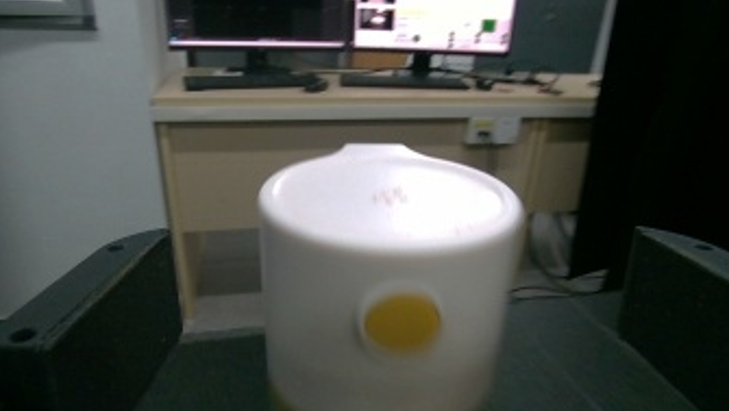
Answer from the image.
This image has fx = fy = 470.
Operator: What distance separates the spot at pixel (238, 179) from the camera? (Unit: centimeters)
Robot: 135.1
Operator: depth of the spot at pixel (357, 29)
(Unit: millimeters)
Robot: 1577
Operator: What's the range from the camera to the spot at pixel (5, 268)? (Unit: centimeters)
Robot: 126.4
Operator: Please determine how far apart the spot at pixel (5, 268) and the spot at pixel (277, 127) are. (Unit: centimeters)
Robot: 85.4
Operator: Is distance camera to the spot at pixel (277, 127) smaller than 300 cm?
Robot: yes
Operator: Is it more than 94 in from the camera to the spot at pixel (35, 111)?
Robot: no
